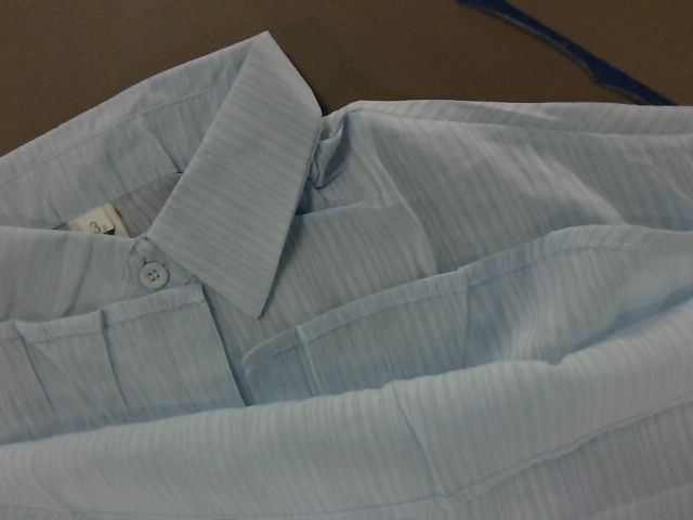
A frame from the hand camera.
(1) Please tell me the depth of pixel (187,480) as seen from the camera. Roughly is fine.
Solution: Looks like 24 cm.
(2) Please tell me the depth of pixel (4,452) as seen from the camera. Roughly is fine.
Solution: Looks like 26 cm.
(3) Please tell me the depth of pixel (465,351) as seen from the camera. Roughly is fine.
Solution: Looks like 23 cm.
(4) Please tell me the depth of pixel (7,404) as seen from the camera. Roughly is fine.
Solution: Looks like 26 cm.
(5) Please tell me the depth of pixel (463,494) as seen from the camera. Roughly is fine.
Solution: Looks like 21 cm.
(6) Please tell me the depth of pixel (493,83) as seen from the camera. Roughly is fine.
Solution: Looks like 21 cm.
